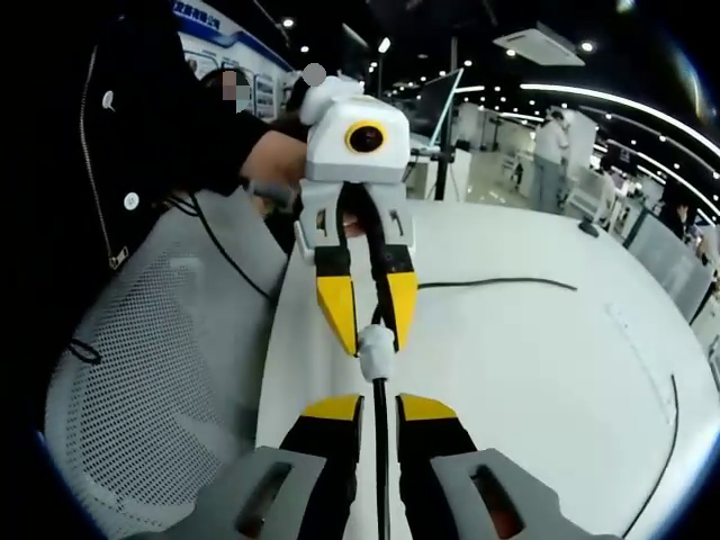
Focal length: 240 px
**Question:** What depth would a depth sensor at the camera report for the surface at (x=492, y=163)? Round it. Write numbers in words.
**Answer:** One hundred sixty-three inches.

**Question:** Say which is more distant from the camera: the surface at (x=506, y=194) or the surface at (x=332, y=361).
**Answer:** The surface at (x=506, y=194).

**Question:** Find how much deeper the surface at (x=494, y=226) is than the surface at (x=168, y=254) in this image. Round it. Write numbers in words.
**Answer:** Fourteen inches.

